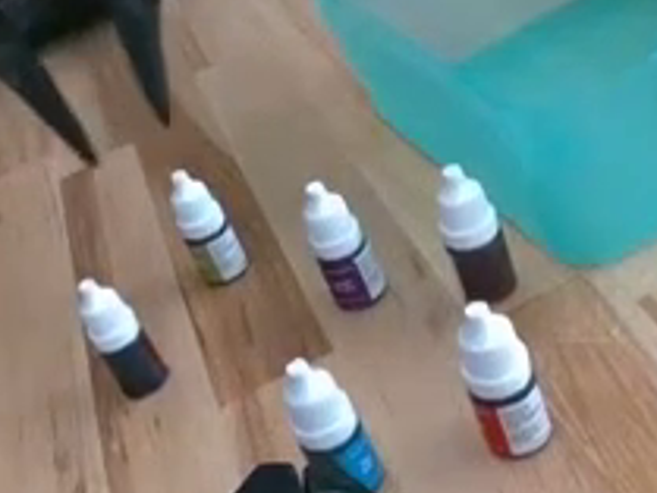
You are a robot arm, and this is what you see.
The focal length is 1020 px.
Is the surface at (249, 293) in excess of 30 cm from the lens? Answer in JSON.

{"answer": true}

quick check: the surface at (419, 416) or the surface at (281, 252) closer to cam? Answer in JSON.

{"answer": "surface at (419, 416)"}

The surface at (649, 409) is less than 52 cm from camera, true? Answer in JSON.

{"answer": true}

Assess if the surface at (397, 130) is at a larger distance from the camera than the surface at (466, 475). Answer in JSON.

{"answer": true}

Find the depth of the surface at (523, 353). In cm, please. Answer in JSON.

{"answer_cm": 27.7}

